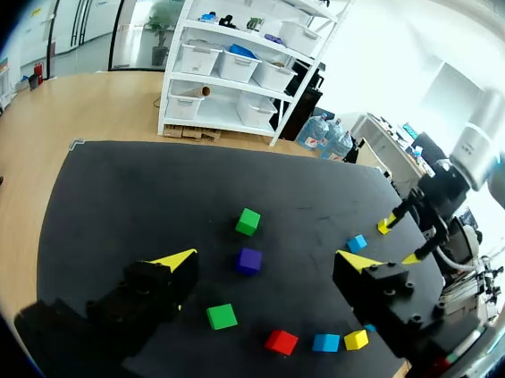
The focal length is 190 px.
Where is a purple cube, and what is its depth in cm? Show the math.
Pixel: (249, 260)
Endpoints: (237, 258), (260, 264)
Size in pixels = √((260 − 237)² + (264 − 258)²) = 24 px
True size ≈ 3.4 cm
Depth = focal length × true size / size in pixels = 190 × 3.4 / 24 = 26.9 cm
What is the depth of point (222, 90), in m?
1.818
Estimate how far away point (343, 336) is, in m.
0.234
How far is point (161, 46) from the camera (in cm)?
202.1
